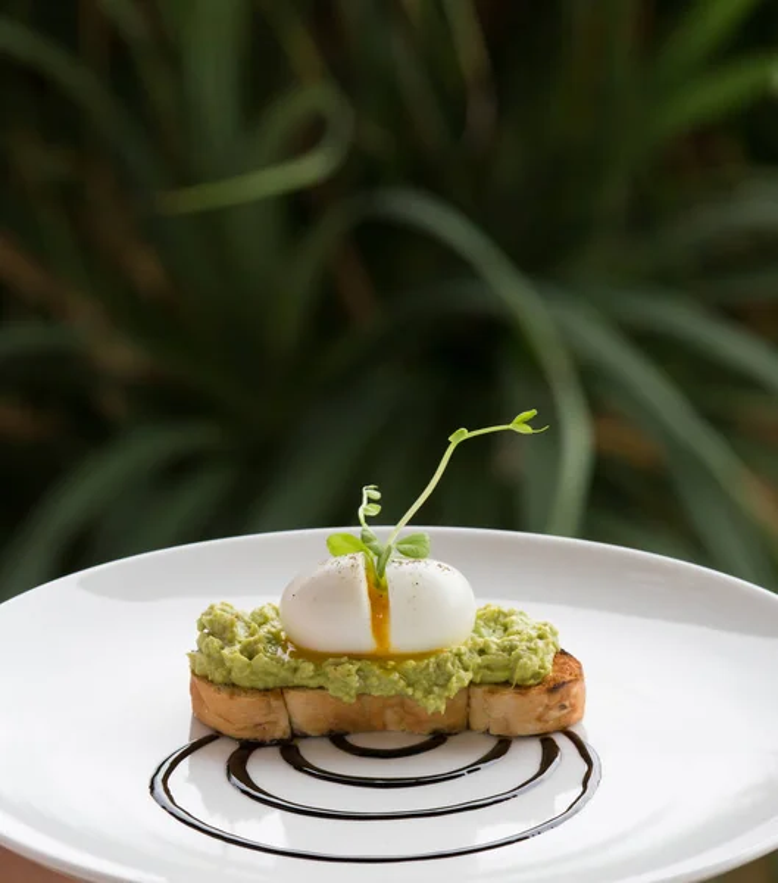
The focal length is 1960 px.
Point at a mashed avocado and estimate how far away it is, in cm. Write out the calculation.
Position in the image: (378, 677)
Opposite edges: (190, 657), (552, 660)
Size in the image = sqrt((552 - 190)**2 + (660 - 657)**2) = 362 px
Actual size ~ 10.8 cm
Distance = focal length * actual size / size in the image = 1960 * 10.8 / 362 = 58.5 cm
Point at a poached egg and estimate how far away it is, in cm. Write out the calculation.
Position in the image: (375, 611)
Opposite edges: (280, 610), (475, 605)
Size in the image = sqrt((475 - 280)**2 + (610 - 605)**2) = 195 px
Actual size ~ 5.8 cm
Distance = focal length * actual size / size in the image = 1960 * 5.8 / 195 = 58.3 cm
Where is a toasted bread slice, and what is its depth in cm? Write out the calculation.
Position in the image: (394, 710)
Opposite edges: (194, 715), (583, 704)
Size in the image = sqrt((583 - 194)**2 + (715 - 704)**2) = 389 px
Actual size ~ 11.5 cm
Distance = focal length * actual size / size in the image = 1960 * 11.5 / 389 = 57.9 cm
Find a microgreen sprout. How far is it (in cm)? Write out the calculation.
Position in the image: (409, 540)
Opposite edges: (336, 555), (536, 411)
Size in the image = sqrt((536 - 336)**2 + (555 - 411)**2) = 246 px
Actual size ~ 7.7 cm
Distance = focal length * actual size / size in the image = 1960 * 7.7 / 246 = 61.3 cm
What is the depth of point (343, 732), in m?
0.584
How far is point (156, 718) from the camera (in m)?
0.589
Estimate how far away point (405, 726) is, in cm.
58.4
